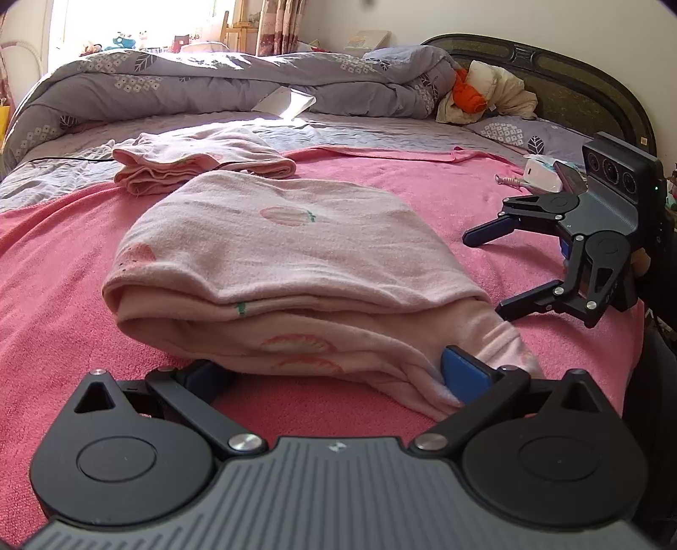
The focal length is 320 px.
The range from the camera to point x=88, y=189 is 10.5 inches.
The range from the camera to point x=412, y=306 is 5.6 inches.
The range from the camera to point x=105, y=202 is 10.3 inches.
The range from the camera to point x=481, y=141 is 39.9 inches.
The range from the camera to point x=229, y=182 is 8.0 inches.
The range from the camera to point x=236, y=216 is 6.4 inches.
